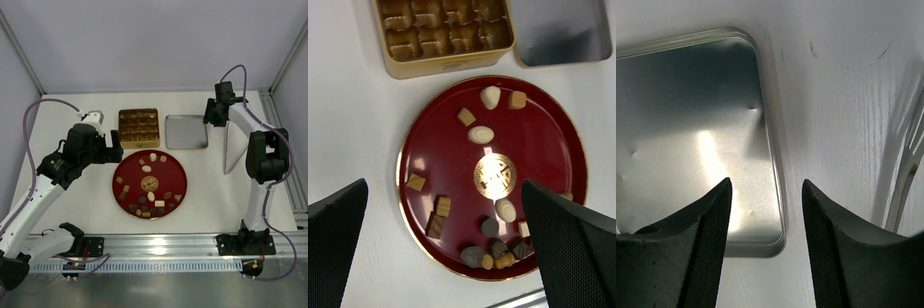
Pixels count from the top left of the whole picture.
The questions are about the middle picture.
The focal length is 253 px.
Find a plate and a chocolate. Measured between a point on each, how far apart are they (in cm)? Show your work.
Plate: at (545, 148), depth ≈ 41.3 cm
Chocolate: at (482, 133), depth ≈ 37.4 cm
Gap in the image plane ≈ 11.0 cm
Depth gap = 41.3 - 37.4 = 3.9 cm
Distance = sqrt(gap in the image plane^2 + depth gap^2) = sqrt(11.0^2 + 3.9^2) = 11.7 cm
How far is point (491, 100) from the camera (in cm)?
37.9
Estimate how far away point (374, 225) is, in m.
0.35
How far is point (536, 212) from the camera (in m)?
0.12
